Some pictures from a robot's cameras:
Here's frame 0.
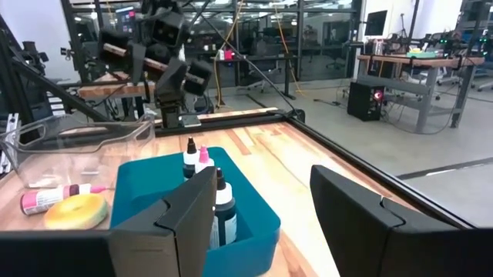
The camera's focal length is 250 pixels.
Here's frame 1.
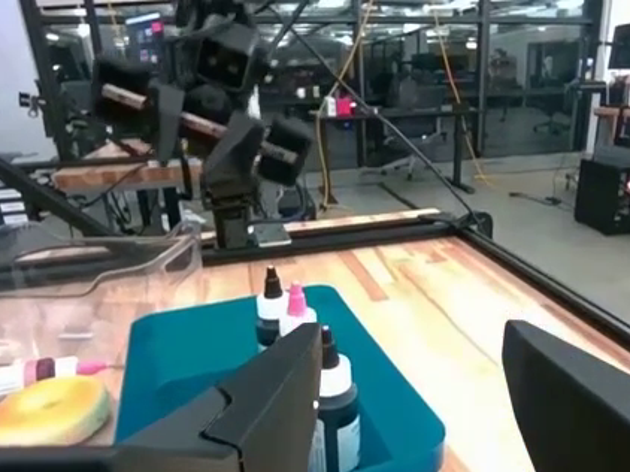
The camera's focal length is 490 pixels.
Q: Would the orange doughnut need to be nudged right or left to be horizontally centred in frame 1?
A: Right.
